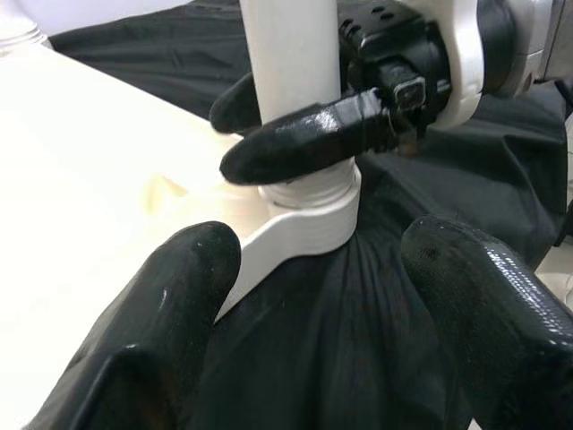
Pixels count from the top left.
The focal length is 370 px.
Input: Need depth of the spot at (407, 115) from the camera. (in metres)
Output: 0.138m
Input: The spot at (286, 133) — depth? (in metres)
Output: 0.134m
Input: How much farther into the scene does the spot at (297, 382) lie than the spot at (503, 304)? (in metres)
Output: 0.100m
